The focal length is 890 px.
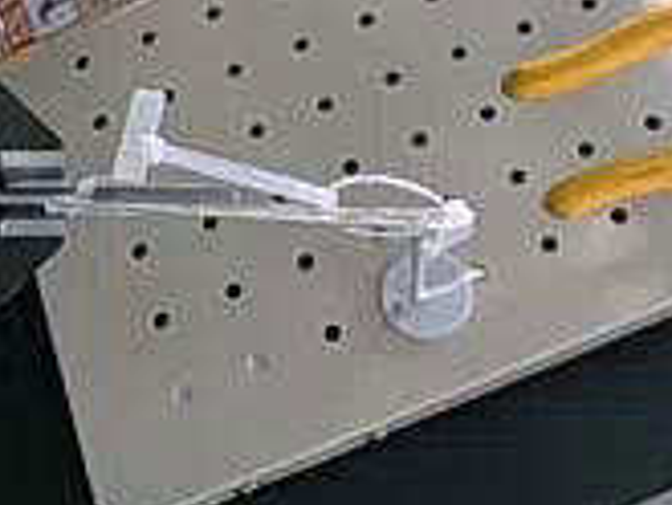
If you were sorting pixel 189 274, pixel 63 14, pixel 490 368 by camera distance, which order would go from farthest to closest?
pixel 189 274 → pixel 490 368 → pixel 63 14

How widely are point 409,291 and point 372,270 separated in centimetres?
1.7

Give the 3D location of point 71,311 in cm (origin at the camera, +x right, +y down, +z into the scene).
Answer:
(-9.9, 2.2, 34.6)

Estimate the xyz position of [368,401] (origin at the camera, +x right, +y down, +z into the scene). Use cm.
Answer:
(1.2, 5.3, 32.2)

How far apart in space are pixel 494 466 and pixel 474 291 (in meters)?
0.07

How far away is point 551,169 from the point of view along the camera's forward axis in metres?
0.33

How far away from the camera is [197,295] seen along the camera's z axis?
0.34 metres

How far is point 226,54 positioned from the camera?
0.36 metres

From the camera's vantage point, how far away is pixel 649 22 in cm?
24.2

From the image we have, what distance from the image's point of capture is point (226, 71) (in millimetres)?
363

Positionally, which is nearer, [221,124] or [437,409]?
[437,409]

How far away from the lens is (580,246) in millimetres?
326

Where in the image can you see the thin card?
[242, 205]

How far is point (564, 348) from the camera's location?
1.043ft

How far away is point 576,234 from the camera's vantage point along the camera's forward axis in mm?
327

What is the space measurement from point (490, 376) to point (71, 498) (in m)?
0.16

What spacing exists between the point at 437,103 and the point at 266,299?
0.10 metres

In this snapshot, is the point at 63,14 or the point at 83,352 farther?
the point at 83,352
